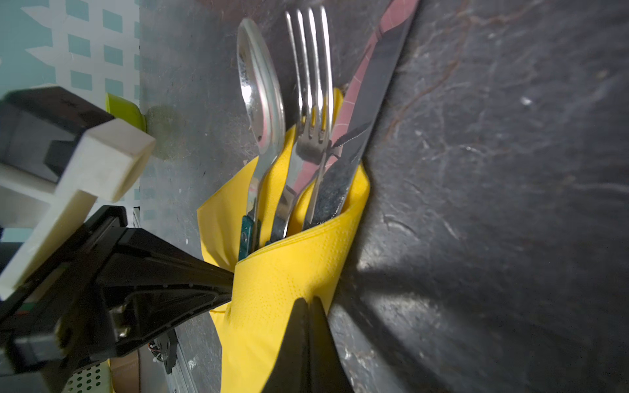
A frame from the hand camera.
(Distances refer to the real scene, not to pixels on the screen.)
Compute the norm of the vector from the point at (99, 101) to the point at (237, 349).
59.5 centimeters
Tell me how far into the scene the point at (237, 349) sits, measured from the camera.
13.8 centimeters
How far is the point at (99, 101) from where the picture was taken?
47.6 centimeters
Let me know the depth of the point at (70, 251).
12.7 centimeters
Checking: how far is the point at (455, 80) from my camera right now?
6.7 centimeters
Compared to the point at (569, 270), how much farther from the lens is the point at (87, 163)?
4.5 centimeters
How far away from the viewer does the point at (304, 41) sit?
11.1 centimeters
